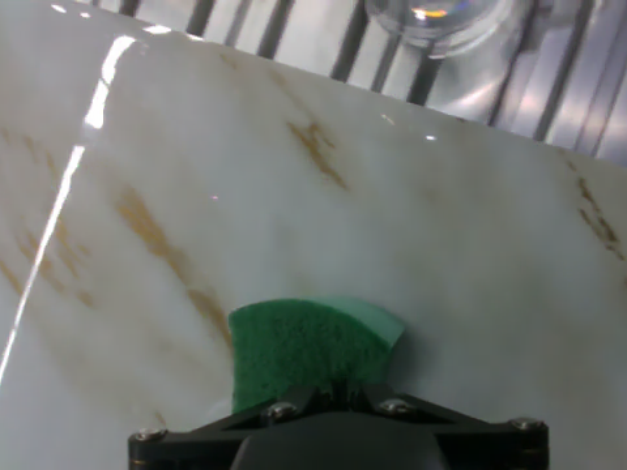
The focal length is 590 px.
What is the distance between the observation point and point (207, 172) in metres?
0.298

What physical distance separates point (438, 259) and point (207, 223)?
115 mm

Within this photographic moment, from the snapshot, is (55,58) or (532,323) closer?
(532,323)

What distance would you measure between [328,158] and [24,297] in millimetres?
173

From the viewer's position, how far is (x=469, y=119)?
0.898 feet

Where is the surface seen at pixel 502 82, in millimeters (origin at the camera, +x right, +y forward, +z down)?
(88, 272, -71)

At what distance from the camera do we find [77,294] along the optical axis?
0.309 m

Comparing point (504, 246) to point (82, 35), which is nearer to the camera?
point (504, 246)

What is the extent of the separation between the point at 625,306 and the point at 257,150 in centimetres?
18.3

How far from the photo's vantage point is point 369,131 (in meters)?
0.282

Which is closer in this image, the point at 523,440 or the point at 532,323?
the point at 523,440

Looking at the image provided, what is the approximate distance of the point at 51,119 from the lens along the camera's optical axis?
0.319 metres

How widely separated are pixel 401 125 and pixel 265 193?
2.90 inches

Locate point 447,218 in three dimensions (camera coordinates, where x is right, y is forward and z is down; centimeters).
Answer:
(6.2, 27.0, -0.8)

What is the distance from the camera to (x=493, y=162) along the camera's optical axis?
268mm

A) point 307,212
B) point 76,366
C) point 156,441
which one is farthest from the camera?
point 76,366

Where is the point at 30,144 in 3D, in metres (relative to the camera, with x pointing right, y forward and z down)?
(-0.148, 0.320, -0.048)

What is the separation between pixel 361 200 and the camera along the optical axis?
280 millimetres

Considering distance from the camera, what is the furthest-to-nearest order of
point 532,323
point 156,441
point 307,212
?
point 307,212 > point 532,323 > point 156,441

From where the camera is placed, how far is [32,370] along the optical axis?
31.2 cm

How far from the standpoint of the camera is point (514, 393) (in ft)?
0.848

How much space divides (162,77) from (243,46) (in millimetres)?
45
